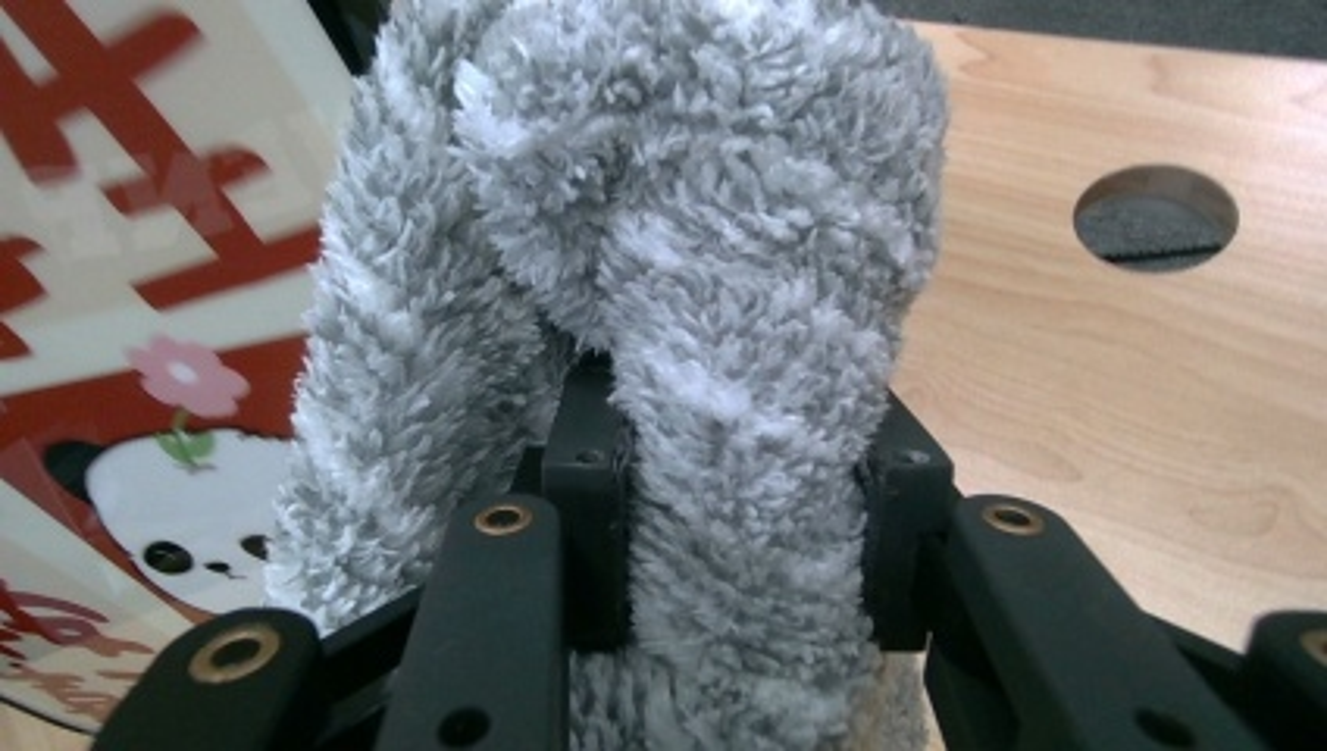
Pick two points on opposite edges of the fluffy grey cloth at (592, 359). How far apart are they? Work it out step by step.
Physical span ≈ 6.9 cm
Opposite edges: (311, 324), (885, 396)
Span in the image = √((885 − 311)² + (396 − 324)²) = 578 px
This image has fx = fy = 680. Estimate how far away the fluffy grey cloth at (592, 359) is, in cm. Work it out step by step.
Depth = focal length × physical span ÷ span in the image = 680 × 6.9 ÷ 578 = 8.1 cm
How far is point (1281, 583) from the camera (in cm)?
18.5
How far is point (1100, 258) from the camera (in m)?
0.246
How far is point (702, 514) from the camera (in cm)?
7.6
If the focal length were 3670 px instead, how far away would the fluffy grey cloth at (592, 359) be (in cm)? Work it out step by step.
Depth = focal length × physical span ÷ span in the image = 3670 × 6.9 ÷ 578 = 43.8 cm
